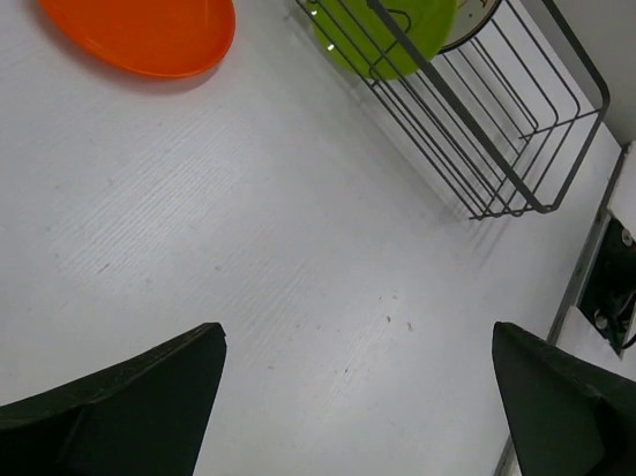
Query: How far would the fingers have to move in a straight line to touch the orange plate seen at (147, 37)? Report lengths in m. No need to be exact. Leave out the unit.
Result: 0.35
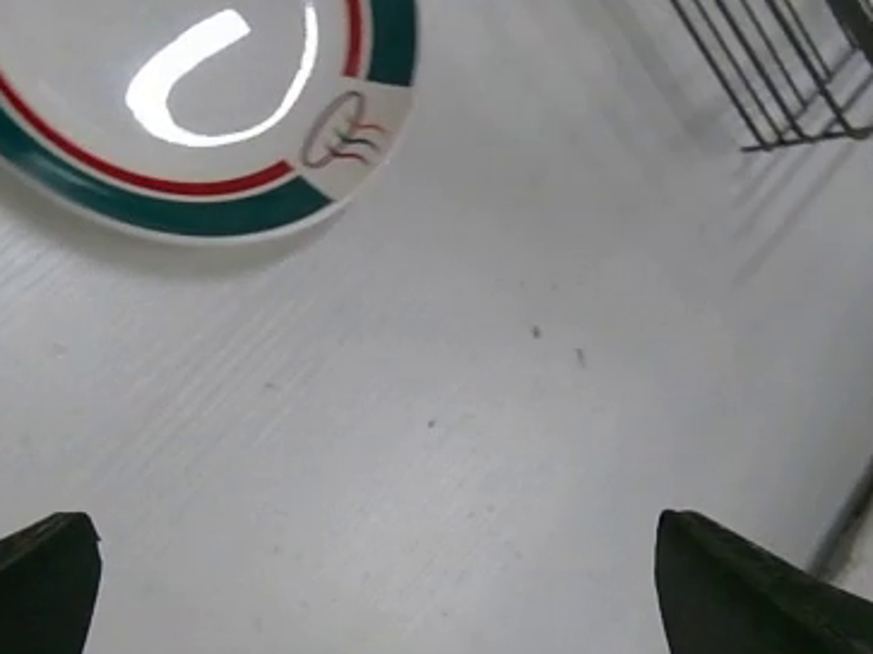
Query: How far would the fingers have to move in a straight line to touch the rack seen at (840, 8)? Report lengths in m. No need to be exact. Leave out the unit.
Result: 0.36
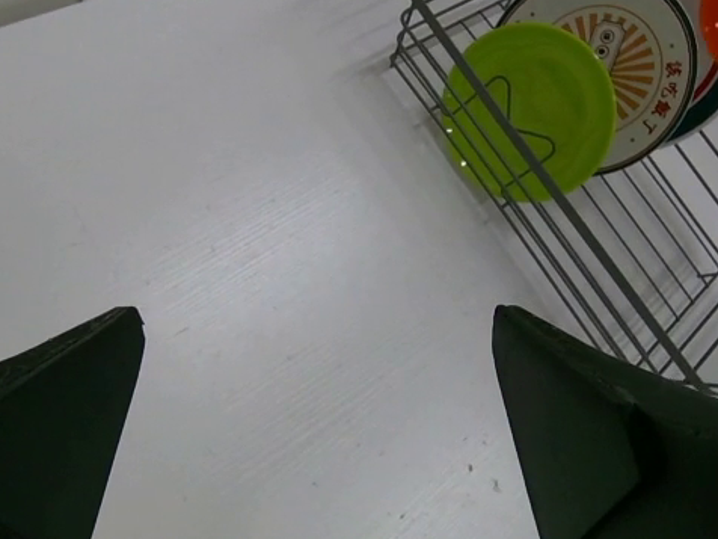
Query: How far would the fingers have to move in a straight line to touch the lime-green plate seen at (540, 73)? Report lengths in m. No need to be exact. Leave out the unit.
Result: 0.40
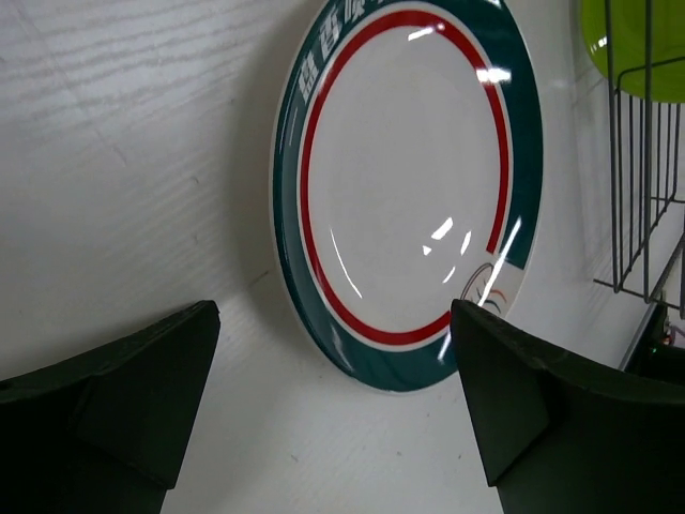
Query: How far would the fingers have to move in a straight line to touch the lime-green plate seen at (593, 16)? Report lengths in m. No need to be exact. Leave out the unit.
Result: 0.30
